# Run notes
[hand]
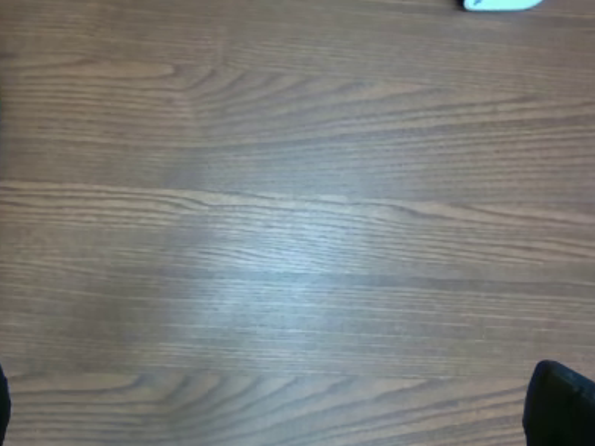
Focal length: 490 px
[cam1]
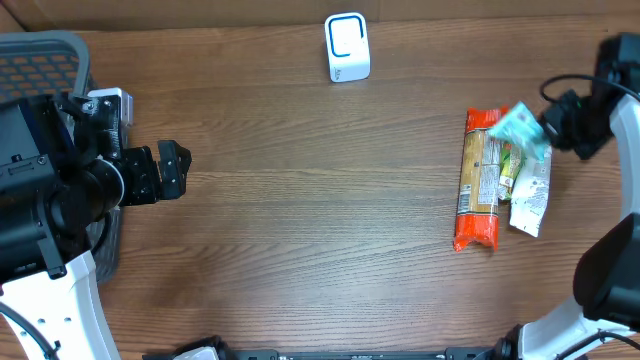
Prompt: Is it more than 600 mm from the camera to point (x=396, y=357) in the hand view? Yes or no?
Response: No.

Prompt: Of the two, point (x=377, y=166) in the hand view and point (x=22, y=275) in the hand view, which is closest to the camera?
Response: point (x=22, y=275) in the hand view

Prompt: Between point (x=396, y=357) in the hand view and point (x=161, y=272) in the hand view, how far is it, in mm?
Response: 222

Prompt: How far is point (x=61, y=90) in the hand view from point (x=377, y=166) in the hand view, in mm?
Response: 304

